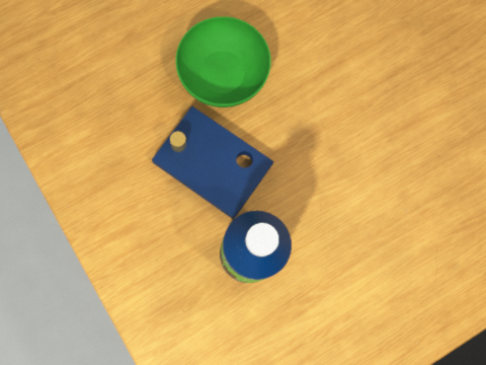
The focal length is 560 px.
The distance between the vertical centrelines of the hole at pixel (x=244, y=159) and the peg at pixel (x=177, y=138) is 8.3 cm.
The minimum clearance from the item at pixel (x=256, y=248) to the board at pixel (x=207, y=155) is 1.0 cm.
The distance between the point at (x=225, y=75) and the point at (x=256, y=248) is 28.4 cm.
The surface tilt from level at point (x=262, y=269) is 55°.
